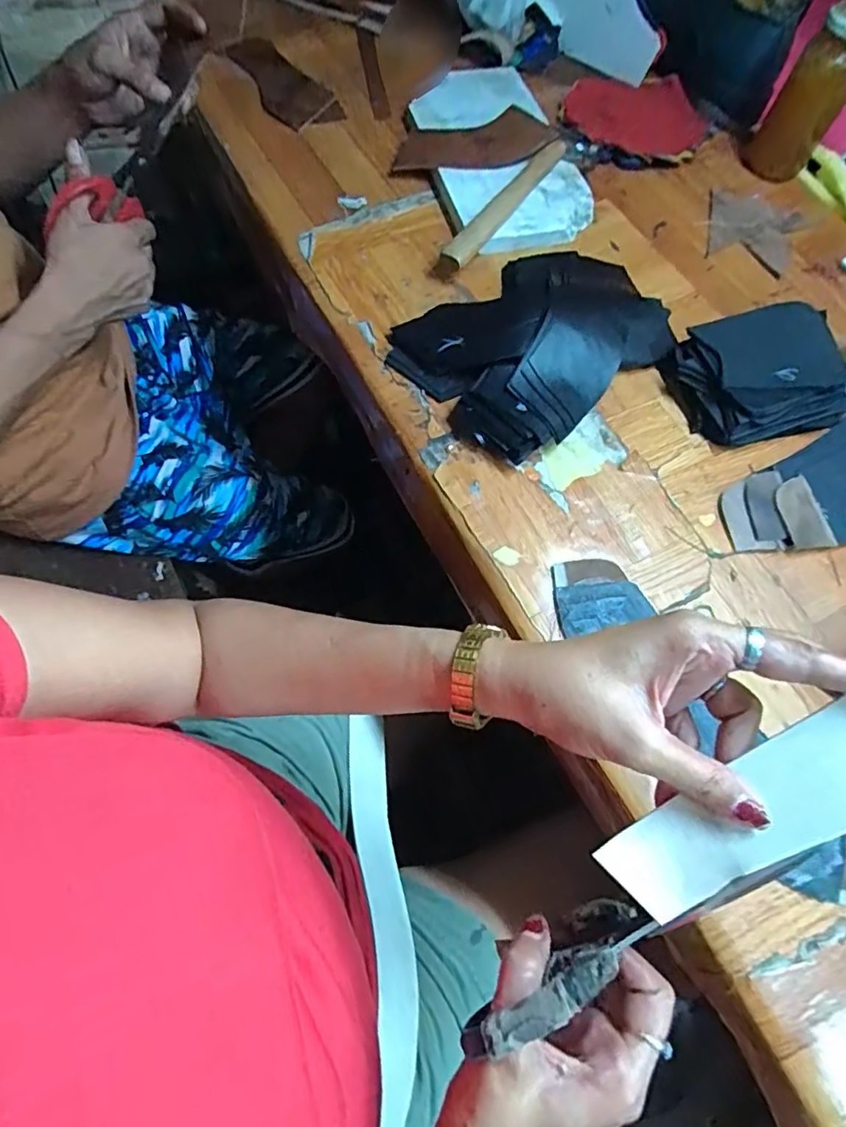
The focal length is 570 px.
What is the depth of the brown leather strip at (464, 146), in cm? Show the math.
Opposite edges: (390, 168), (557, 130)
True size ~ 18.5 cm
Apparent size = sqrt((557 - 390)**2 + (168 - 130)**2) = 171 px
Distance from the camera = focal length * true size / apparent size = 570 * 18.5 / 171 = 61.7 cm
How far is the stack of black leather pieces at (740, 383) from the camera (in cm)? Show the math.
Opposite edges: (674, 401), (844, 355)
True size ~ 15.3 cm
Apparent size = sqrt((844 - 674)**2 + (401 - 355)**2) = 176 px
Distance from the camera = focal length * true size / apparent size = 570 * 15.3 / 176 = 49.6 cm
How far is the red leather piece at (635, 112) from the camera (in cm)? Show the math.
Opposite edges: (563, 122), (707, 121)
True size ~ 17.4 cm
Apparent size = sqrt((707 - 563)**2 + (122 - 121)**2) = 144 px
Distance from the camera = focal length * true size / apparent size = 570 * 17.4 / 144 = 68.9 cm
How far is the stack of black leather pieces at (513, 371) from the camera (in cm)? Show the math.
Opposite edges: (449, 427), (631, 280)
True size ~ 20.7 cm
Apparent size = sqrt((631 - 449)**2 + (427 - 280)**2) = 234 px
Distance from the camera = focal length * true size / apparent size = 570 * 20.7 / 234 = 50.4 cm
